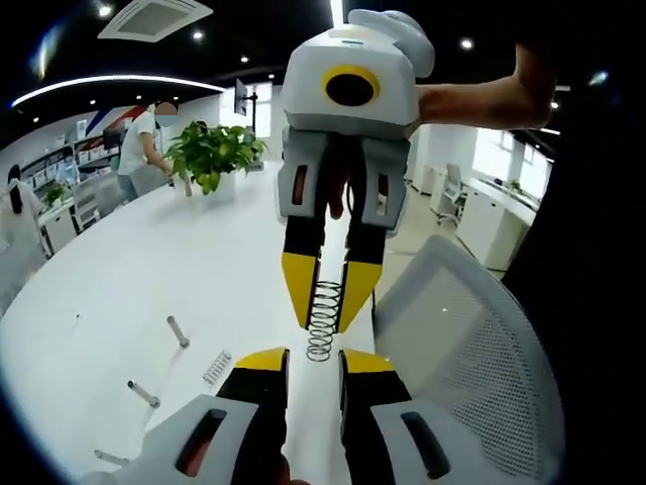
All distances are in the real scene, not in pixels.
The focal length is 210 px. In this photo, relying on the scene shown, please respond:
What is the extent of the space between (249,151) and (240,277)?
20.10 inches

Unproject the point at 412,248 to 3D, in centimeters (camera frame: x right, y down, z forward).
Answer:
(104.5, -4.8, 220.3)

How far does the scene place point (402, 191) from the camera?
11.9cm

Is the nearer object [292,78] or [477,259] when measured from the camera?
[292,78]

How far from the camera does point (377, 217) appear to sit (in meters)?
0.120

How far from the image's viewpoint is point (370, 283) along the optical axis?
11.9 cm

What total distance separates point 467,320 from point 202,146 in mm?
780

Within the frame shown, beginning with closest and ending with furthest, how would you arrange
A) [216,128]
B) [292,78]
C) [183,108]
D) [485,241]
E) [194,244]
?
[292,78]
[194,244]
[216,128]
[485,241]
[183,108]

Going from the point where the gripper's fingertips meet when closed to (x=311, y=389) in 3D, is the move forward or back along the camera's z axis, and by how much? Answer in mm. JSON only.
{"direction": "forward", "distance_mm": 106}

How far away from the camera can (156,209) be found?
2.331 ft

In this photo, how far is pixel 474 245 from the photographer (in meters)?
2.041

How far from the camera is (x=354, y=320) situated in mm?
324

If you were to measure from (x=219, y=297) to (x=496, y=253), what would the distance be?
258.0cm

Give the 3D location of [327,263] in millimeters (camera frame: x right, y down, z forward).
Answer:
(20, 23, 458)

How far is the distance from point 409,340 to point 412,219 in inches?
118.11

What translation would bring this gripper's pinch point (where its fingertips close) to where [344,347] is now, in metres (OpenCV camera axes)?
(0.034, 0.075, 0.164)

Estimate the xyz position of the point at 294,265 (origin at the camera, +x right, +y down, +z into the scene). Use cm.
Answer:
(-1.4, 0.7, 12.1)

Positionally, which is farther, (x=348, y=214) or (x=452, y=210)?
(x=452, y=210)

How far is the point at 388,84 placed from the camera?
75mm

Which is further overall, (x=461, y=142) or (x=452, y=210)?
(x=461, y=142)

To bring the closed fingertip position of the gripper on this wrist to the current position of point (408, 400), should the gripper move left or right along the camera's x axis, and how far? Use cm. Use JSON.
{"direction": "right", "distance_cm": 2.9}

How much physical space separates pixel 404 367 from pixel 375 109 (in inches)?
12.01

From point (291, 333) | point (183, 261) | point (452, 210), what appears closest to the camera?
point (291, 333)

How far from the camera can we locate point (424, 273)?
0.909 feet

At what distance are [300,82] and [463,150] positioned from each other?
5346 millimetres

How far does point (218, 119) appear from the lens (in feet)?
15.625

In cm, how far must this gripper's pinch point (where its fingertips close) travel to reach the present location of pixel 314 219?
7.8
